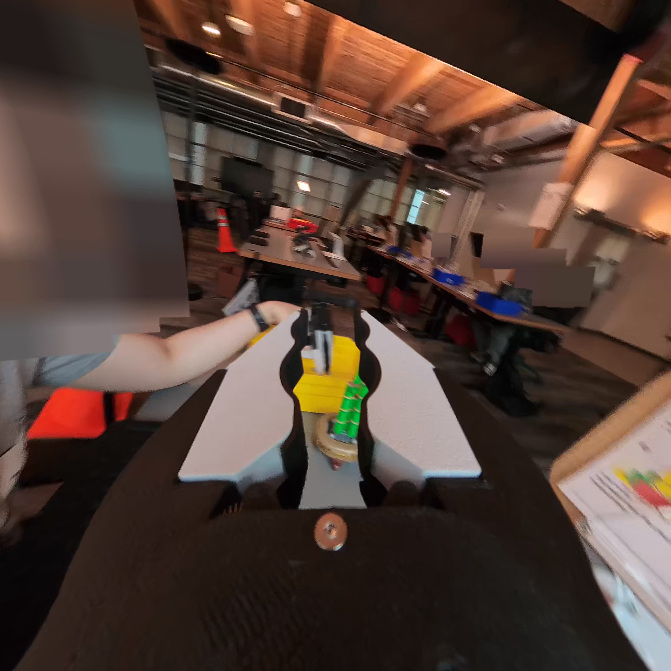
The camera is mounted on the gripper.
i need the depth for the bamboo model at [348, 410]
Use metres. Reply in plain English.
The bamboo model at [348, 410] sits 0.470 m from the camera.
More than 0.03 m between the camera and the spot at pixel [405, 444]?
Yes
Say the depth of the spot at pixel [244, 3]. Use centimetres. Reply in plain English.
The spot at pixel [244, 3] is at a depth of 345.3 cm.
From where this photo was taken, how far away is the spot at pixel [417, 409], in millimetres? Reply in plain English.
The spot at pixel [417, 409] appears at a camera distance of 79 mm.
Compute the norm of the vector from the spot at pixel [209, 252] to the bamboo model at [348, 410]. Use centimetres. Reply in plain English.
Going straight from the spot at pixel [209, 252] to the bamboo model at [348, 410] covers 505.0 cm.
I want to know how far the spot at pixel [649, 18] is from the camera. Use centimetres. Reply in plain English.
The depth of the spot at pixel [649, 18] is 209.8 cm.
